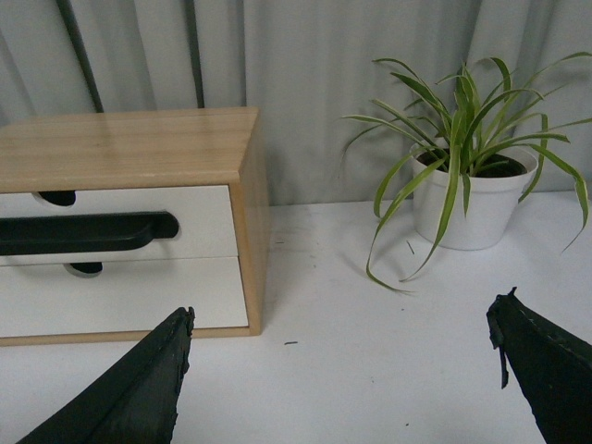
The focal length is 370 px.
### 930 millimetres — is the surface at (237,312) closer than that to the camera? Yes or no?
yes

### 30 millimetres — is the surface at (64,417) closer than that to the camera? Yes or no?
no

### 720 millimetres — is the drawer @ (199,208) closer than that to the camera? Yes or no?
yes

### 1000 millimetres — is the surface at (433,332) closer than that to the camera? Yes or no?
yes

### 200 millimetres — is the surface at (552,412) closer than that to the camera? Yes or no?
yes

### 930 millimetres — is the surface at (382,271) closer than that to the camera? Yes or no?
yes

